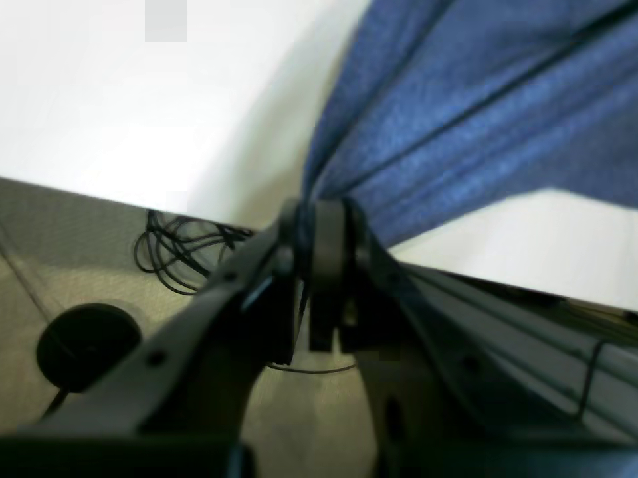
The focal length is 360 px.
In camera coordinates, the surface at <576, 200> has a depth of 24.7cm.
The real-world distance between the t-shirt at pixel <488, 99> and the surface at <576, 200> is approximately 12.2cm.
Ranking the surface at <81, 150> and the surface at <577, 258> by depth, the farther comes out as the surface at <577, 258>.
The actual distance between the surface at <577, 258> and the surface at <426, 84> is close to 19.1cm.
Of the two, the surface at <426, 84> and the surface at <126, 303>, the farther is the surface at <126, 303>.
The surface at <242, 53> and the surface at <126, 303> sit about 73.4cm from each other.
